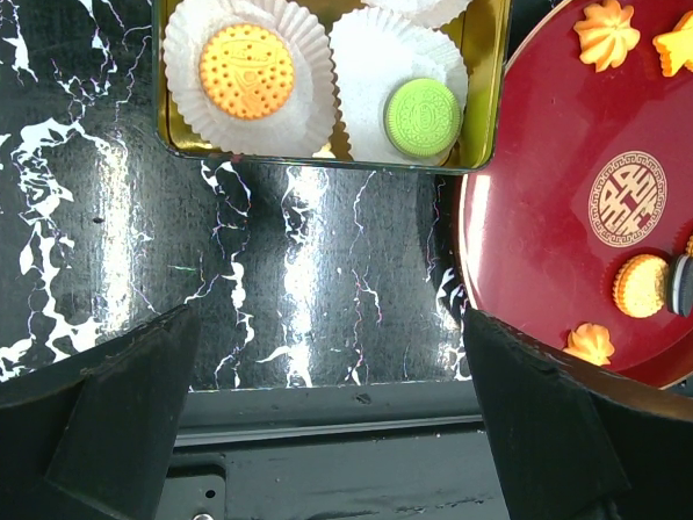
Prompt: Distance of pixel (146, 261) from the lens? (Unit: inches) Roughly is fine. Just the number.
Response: 10

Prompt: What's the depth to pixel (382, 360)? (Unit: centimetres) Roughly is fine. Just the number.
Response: 31

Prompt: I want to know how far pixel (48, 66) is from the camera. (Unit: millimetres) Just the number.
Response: 225

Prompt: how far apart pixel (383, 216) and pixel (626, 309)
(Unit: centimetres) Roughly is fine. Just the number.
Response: 21

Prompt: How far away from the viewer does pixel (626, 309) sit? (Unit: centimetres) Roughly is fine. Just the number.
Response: 34

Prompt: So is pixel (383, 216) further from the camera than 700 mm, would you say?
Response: no

